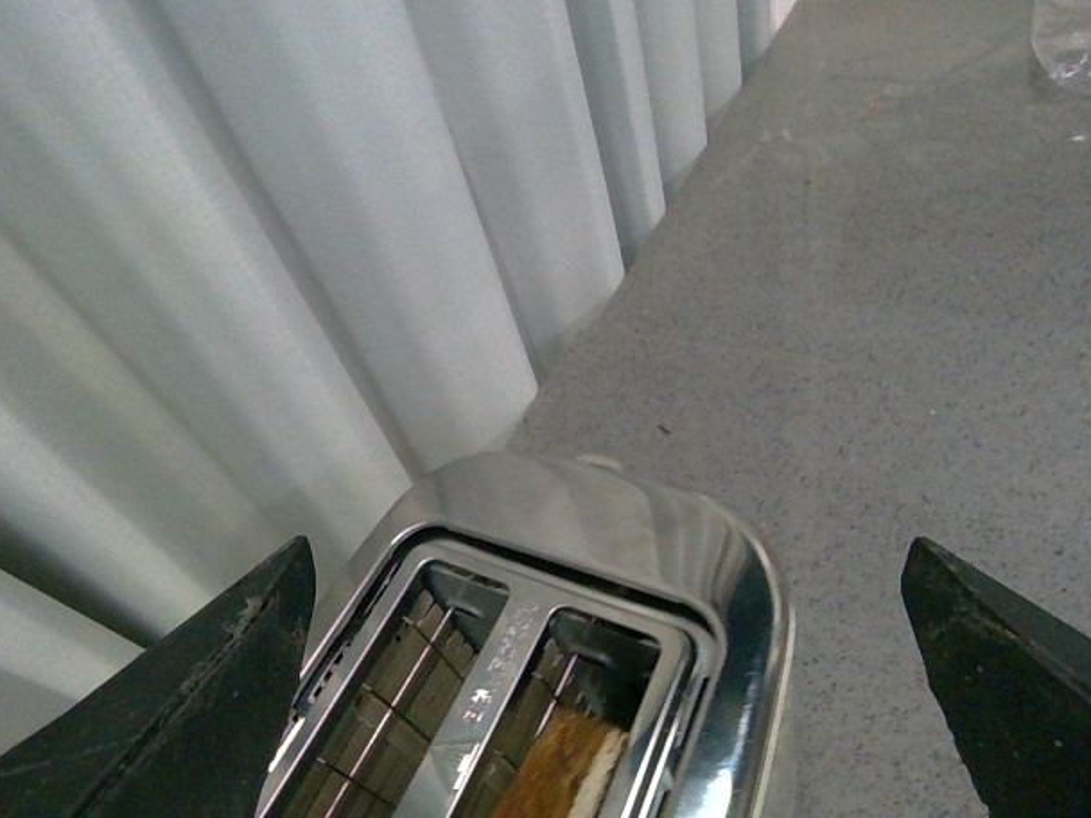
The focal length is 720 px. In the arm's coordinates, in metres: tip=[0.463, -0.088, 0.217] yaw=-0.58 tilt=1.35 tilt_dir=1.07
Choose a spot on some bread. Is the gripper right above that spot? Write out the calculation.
Bread: pixel (567, 765)
Where the gripper would land: (722, 808)
Error right in the picture ≈ -0.041 m
Error up in the picture ≈ 0.015 m
Picture right, in the arm's axes = (cos(yaw), sin(yaw)) = (cos(-0.58), sin(-0.58)) = (0.836, -0.548)
Picture up, in the arm's axes = (-sin(yaw), cos(yaw)) = (0.548, 0.836)
Move = error right × picture right + error up × picture up = -0.041 × (0.836, -0.548) + 0.015 × (0.548, 0.836) = (-0.026, 0.035) m
Target = tip + move = (0.463, -0.088) + (-0.026, 0.035) = (0.437, -0.053) m
Length of the move = √((-0.026)² + 0.035²) = 0.044 m
Lined up (within 0.02 m)? 0.044 ≥ 0.02, so no
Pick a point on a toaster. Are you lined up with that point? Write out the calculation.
Toaster: pixel (528, 589)
Where the gripper would land: (722, 808)
Error right in the picture ≈ -0.052 m
Error up in the picture ≈ 0.070 m
Picture right, in the arm's axes = (cos(yaw), sin(yaw)) = (cos(-0.58), sin(-0.58)) = (0.836, -0.548)
Picture up, in the arm's axes = (-sin(yaw), cos(yaw)) = (0.548, 0.836)
Move = error right × picture right + error up × picture up = -0.052 × (0.836, -0.548) + 0.070 × (0.548, 0.836) = (-0.005, 0.087) m
Target = tip + move = (0.463, -0.088) + (-0.005, 0.087) = (0.458, -0.001) m
Length of the move = √((-0.005)² + 0.087²) = 0.087 m
Lined up (within 0.02 m)? 0.087 ≥ 0.02, so no
